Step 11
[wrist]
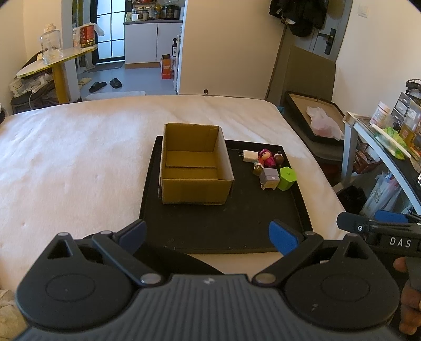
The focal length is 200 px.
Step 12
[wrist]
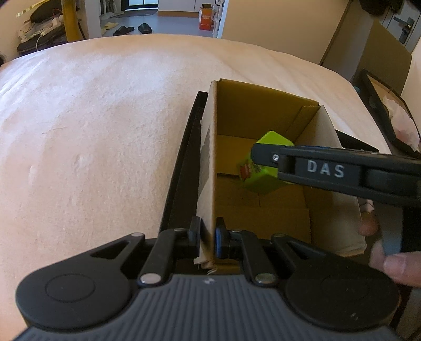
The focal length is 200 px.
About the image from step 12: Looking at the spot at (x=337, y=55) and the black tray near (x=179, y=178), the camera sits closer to the black tray near (x=179, y=178).
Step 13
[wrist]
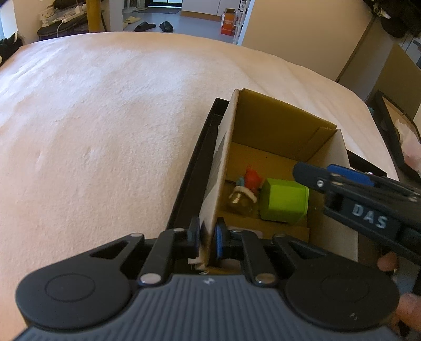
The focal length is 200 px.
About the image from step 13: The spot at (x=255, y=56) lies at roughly 0.50 metres from the camera.
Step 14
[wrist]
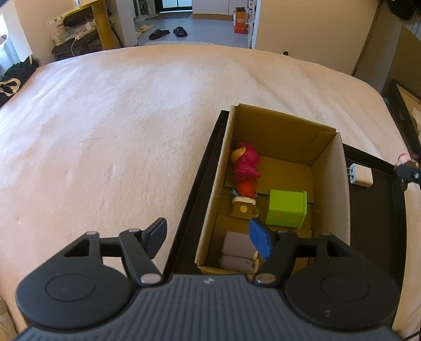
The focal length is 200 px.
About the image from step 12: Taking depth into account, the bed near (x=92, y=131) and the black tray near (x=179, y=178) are 0.17 metres apart.
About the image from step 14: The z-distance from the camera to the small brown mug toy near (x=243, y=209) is 0.24 metres.
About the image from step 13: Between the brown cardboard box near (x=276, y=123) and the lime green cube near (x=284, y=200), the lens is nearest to the lime green cube.
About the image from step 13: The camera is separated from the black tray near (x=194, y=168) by 0.25 metres.
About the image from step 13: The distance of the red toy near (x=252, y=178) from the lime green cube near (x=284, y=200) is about 0.05 metres.
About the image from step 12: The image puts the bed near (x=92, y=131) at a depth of 0.26 metres.
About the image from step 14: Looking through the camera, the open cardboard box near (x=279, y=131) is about 0.25 metres away.
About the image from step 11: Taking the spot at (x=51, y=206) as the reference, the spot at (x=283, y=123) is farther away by 0.40 metres.
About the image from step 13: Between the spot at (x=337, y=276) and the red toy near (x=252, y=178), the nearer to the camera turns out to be the spot at (x=337, y=276).
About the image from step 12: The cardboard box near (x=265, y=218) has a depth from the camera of 0.21 metres.
